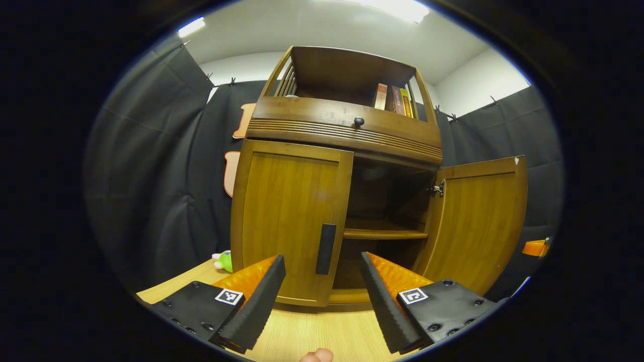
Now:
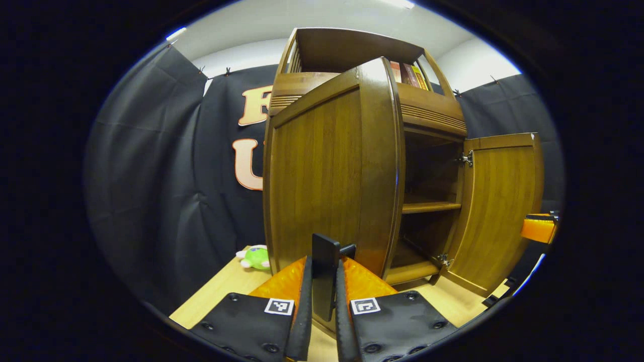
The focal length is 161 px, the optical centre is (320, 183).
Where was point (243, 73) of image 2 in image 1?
[246, 85]
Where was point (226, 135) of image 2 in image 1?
[221, 145]
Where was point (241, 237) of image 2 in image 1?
[221, 242]
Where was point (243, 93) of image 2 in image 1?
[242, 106]
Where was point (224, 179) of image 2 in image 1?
[213, 186]
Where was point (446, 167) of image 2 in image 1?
[419, 196]
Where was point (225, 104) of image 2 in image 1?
[225, 114]
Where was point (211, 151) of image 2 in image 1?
[205, 157]
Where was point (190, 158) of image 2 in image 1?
[186, 161]
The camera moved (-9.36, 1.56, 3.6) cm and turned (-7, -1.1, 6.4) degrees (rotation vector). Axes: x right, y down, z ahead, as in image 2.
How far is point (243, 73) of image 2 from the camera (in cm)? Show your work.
Match in image 1: (246, 85)
Lens distortion: too large to triangulate
Depth ≈ 84.4 cm
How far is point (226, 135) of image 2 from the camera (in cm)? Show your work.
Match in image 1: (221, 145)
Lens distortion: too large to triangulate
Depth ≈ 86.6 cm
